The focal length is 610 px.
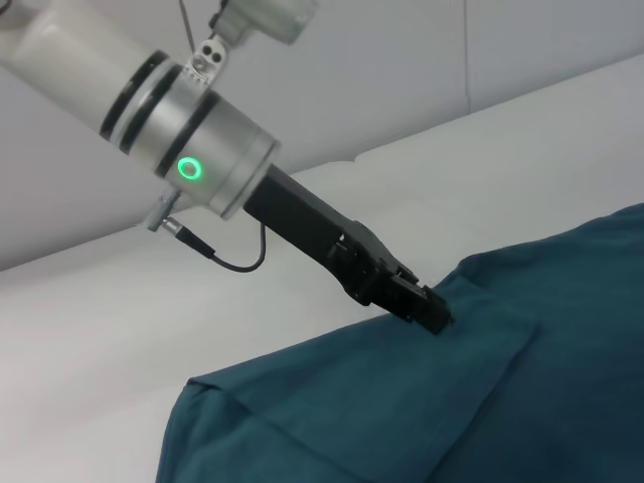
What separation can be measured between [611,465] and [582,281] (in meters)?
0.186

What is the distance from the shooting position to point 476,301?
1.642 ft

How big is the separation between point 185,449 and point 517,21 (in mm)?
732

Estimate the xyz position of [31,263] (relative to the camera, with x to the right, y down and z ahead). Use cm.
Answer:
(-33.7, 2.3, 69.8)

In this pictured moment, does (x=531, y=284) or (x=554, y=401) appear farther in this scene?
(x=531, y=284)

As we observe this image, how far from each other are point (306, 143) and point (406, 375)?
0.434m

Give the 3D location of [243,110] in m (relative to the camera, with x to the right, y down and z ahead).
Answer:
(-0.103, -0.161, 0.737)

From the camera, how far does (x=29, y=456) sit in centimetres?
43.4

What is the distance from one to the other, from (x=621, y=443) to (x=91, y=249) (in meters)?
0.574

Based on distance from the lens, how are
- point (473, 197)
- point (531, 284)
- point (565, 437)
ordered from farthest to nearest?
point (473, 197), point (531, 284), point (565, 437)

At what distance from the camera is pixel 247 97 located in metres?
0.729

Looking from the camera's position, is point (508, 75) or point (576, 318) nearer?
point (576, 318)

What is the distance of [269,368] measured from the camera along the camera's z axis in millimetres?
458

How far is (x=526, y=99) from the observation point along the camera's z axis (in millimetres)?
902

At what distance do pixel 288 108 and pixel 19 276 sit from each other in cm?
36.4

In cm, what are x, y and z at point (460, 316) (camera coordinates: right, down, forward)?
(10.5, 5.9, 48.7)

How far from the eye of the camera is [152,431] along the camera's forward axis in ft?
1.433

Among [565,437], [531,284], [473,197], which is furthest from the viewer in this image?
[473,197]

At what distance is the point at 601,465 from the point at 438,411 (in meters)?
0.101

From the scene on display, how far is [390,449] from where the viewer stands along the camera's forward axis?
386 mm

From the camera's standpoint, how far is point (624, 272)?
50.3 cm

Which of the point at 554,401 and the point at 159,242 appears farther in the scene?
the point at 159,242

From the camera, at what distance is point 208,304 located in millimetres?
568
